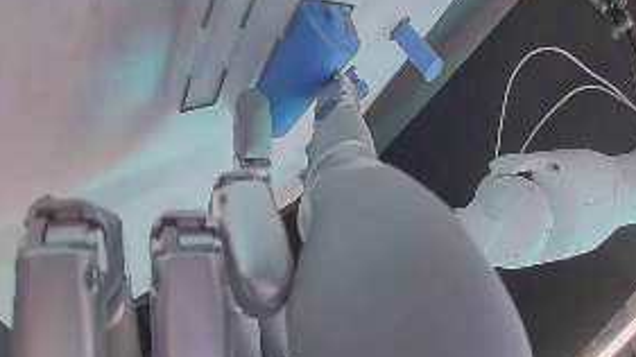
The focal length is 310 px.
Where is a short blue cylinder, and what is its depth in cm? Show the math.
Position in the image: (413, 46)
Edge pixels: (396, 26), (437, 74)
Size in the image = sqrt((437 - 396)^2 + (74 - 26)^2) = 63 px
True size: about 4.2 cm
Depth = focal length * true size / size in the image = 310 * 4.2 / 63 = 20.7 cm
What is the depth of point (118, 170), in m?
0.13
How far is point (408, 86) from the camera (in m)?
0.43
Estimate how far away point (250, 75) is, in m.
0.13
